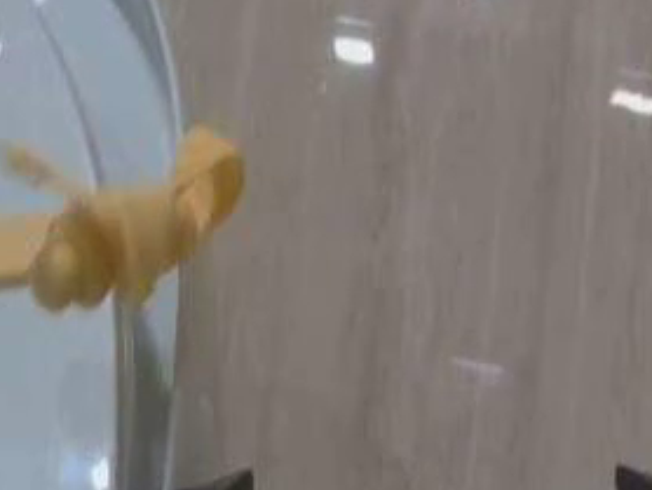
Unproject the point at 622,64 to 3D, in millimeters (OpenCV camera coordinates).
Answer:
(207, -95, 513)

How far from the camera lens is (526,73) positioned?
0.525m

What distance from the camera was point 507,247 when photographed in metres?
0.505

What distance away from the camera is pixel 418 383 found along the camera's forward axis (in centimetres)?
50.2

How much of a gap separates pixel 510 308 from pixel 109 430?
0.333 m

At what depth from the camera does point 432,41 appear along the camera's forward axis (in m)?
0.543

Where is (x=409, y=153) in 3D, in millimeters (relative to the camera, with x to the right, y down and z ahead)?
(59, -48, 531)

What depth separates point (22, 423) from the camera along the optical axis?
0.225 m

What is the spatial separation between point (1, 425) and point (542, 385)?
34.9cm

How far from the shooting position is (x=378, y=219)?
52.7 cm

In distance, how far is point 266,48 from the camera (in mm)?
564

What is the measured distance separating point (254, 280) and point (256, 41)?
13.3cm

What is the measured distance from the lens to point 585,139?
0.508m

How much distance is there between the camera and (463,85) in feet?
1.748

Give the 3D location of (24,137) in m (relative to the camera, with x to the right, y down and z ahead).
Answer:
(-0.098, -0.027, 0.264)

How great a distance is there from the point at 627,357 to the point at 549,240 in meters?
0.077

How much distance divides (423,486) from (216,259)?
18.6cm
